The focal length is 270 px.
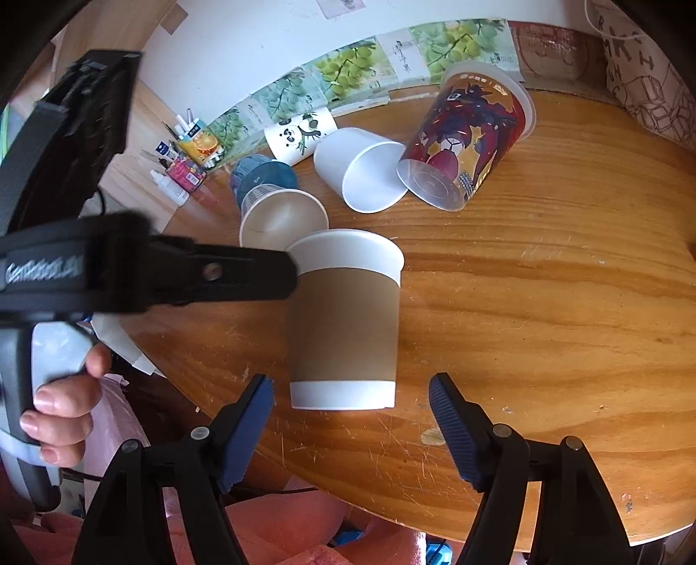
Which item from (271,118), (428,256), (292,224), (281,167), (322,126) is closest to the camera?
(428,256)

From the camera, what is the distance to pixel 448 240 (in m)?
0.175

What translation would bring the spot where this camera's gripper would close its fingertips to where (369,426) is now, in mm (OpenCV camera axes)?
(9, 33, 17)

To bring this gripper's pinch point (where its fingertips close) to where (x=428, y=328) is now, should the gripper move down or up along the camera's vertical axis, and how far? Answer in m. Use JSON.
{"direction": "up", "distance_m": 0.023}

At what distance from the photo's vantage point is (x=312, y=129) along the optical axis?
27.4 cm

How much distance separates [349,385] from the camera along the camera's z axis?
0.118 m

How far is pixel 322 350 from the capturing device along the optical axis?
0.121m

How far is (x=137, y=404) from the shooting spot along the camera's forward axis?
4.489 ft

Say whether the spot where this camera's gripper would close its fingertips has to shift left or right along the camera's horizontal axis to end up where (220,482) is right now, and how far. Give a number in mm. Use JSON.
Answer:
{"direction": "left", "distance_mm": 39}

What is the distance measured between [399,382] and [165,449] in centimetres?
12.4

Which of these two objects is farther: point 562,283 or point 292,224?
point 292,224

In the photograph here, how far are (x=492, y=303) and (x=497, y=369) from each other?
0.040 m

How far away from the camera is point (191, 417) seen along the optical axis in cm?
130.9

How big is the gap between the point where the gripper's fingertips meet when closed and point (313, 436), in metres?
0.061

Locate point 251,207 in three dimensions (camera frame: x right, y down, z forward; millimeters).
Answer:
(-73, -71, 174)

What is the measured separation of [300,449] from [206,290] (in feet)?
0.435

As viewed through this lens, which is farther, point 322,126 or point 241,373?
point 322,126

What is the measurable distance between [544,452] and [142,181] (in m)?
0.809

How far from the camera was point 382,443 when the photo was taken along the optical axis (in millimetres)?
138

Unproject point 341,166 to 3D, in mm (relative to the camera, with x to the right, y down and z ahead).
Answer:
(-8, -105, 182)

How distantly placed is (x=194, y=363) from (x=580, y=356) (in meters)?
0.327

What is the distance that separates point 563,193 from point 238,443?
250 mm

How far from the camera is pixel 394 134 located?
0.265 meters

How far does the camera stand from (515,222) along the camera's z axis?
0.156m

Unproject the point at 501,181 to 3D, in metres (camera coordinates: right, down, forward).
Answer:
(0.120, -0.102, 0.175)

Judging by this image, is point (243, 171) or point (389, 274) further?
point (243, 171)

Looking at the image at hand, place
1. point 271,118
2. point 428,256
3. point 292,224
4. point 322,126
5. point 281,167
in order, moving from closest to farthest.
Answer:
point 428,256
point 292,224
point 281,167
point 322,126
point 271,118
